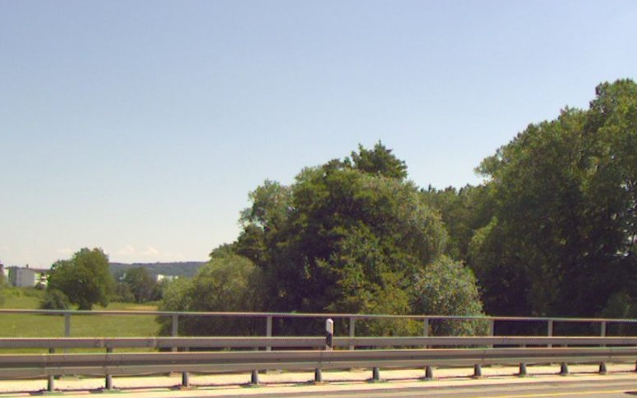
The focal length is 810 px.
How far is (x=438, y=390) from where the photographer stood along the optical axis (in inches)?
539

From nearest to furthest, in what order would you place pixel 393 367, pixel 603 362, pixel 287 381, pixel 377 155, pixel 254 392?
pixel 254 392 → pixel 287 381 → pixel 393 367 → pixel 603 362 → pixel 377 155

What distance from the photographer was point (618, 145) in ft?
236

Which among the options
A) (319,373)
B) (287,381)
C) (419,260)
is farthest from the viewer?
(419,260)

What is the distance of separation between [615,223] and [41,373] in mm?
70651

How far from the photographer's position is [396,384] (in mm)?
14671

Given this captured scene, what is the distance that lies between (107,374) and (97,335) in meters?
1.17

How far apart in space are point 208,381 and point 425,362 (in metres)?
5.20

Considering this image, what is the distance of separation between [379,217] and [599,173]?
2538 cm

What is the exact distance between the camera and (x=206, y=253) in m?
69.3

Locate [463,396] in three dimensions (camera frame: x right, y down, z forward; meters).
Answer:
(2.35, 3.06, 12.92)

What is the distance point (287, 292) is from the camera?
195 ft

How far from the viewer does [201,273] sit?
62.0m

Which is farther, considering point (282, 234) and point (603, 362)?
point (282, 234)

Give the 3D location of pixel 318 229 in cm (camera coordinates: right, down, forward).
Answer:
(-3, 217, 6079)

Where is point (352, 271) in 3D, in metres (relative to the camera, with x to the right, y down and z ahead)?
(2.29, 4.79, 55.79)

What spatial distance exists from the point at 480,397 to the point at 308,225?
4894 centimetres

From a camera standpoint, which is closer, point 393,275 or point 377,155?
point 393,275

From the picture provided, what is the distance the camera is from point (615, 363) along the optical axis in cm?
1949

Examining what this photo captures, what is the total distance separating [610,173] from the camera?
79539mm

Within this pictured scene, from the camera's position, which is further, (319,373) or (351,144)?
(351,144)

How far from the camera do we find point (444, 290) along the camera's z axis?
2523 inches

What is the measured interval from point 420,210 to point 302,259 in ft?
40.1
